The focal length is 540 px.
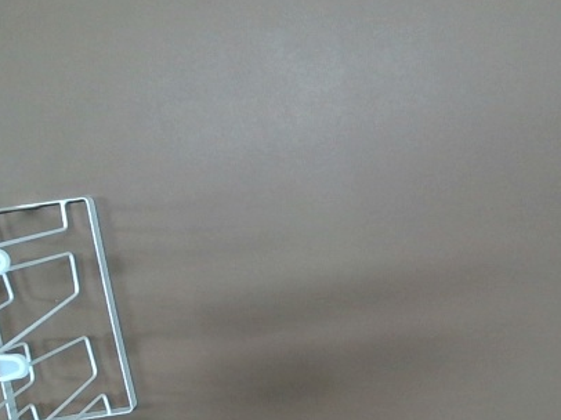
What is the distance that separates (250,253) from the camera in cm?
54.0

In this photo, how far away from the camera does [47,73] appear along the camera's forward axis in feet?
1.772

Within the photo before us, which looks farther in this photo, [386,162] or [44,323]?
[44,323]

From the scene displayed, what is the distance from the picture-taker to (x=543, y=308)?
0.524 m

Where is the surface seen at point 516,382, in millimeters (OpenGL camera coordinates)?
(246, -179, -531)

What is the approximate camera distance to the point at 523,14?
0.505 meters

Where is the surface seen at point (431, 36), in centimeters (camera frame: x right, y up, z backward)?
(14.4, 16.3, -51.3)

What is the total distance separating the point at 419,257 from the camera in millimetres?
529

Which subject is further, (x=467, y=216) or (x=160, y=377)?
(x=160, y=377)

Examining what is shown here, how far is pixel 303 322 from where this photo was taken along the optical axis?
54.2cm

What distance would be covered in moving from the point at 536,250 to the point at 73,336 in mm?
482

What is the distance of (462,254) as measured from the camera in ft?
1.725

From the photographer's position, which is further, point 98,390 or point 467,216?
point 98,390

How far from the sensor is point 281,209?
53.4 cm

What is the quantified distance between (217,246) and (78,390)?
0.653 feet

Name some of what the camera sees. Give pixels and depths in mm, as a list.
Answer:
- rack (53, 332): 560 mm

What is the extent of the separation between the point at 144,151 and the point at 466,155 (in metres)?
0.315

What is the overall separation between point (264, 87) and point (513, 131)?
244 millimetres
